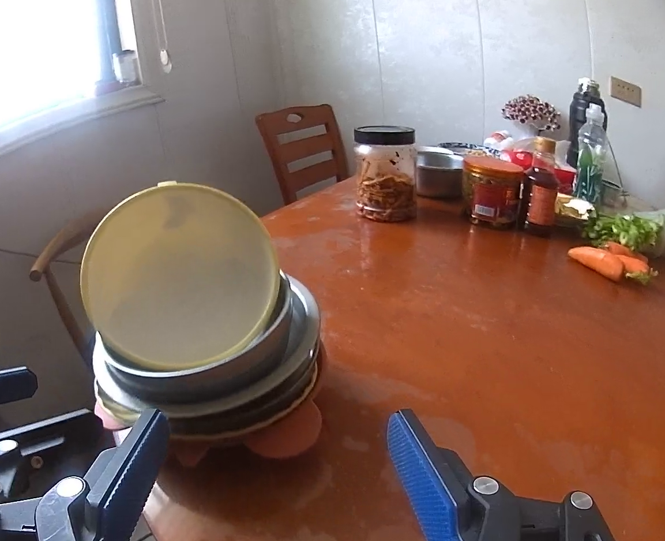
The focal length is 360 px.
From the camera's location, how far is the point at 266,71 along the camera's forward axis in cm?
136.7

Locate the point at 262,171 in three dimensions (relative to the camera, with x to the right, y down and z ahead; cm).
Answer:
(-29.3, -43.3, 148.6)

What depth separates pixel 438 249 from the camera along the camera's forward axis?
44.9 centimetres

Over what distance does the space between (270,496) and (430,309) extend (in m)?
0.23

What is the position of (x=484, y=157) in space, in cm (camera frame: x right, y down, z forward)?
(25.8, -19.3, 53.9)

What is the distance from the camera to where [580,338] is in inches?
11.24

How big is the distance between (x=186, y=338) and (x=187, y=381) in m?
0.03

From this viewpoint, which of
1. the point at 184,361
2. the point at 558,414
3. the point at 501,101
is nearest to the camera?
the point at 184,361

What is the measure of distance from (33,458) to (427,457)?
0.13 m

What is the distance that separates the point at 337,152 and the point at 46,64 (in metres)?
1.15

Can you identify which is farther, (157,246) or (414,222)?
(414,222)

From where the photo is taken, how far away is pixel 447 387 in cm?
24.6

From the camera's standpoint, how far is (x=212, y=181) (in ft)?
4.16

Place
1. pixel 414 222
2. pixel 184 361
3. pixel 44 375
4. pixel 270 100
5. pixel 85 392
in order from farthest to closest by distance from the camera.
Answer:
pixel 270 100 → pixel 85 392 → pixel 44 375 → pixel 414 222 → pixel 184 361

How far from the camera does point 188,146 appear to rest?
44.68 inches

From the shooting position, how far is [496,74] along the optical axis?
100.8 centimetres

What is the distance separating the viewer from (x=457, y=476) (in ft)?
0.25

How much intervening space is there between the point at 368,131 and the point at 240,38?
111.0 centimetres

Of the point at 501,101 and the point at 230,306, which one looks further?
the point at 501,101

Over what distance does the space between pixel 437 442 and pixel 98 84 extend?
1.20 meters

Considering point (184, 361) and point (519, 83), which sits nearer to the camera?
point (184, 361)

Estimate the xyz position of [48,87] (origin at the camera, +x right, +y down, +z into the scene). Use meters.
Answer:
(-0.805, -0.598, 0.705)

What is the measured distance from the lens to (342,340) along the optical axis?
0.975 feet
